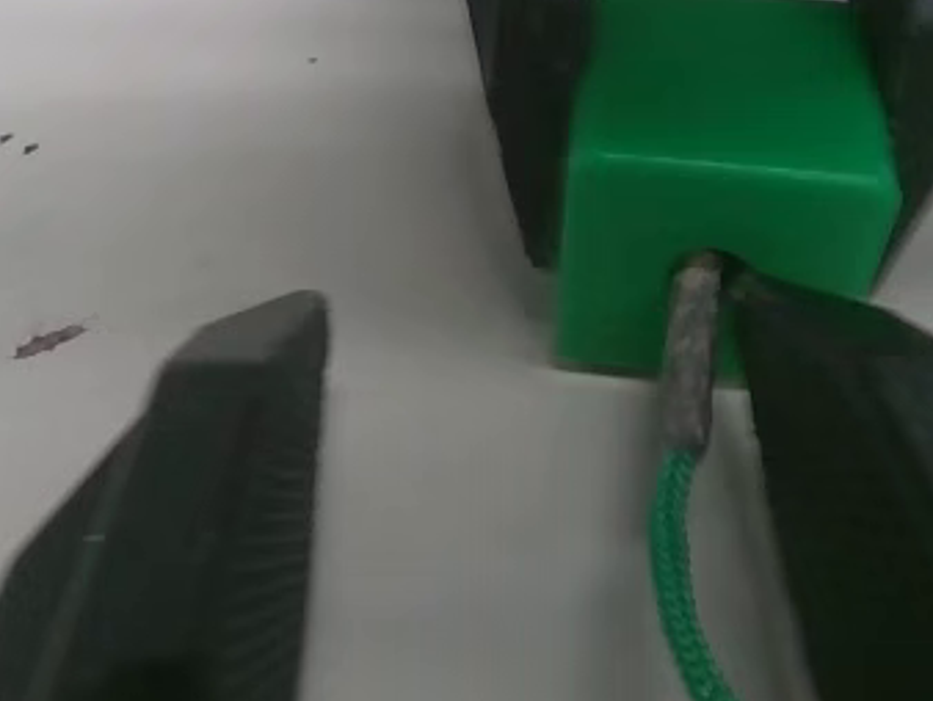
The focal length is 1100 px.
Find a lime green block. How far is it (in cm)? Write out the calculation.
Pixel: (727, 125)
Opposite edges: (568, 174), (898, 198)
Apparent span = √((898 − 568)² + (198 − 174)²) = 331 px
Physical span ≈ 2.8 cm
Depth = focal length × physical span ÷ apparent span = 1100 × 2.8 ÷ 331 = 9.3 cm
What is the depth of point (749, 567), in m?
0.097
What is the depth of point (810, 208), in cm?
9.4
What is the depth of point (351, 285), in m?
0.123
